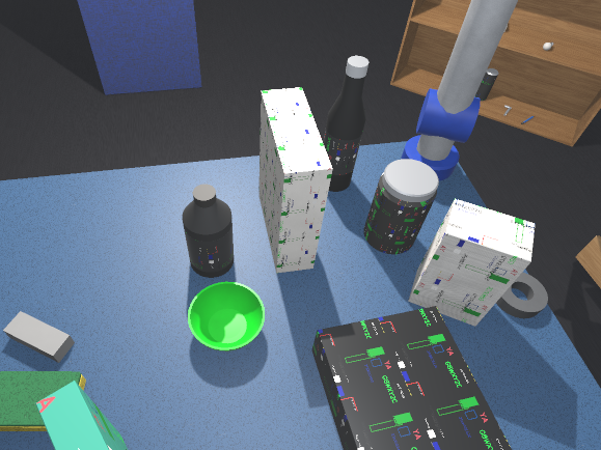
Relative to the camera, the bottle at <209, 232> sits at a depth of 59.2cm.
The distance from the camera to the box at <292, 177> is 53.6cm.
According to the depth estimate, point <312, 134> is 57.8cm from the camera.
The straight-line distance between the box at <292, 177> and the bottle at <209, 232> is 14.1cm.
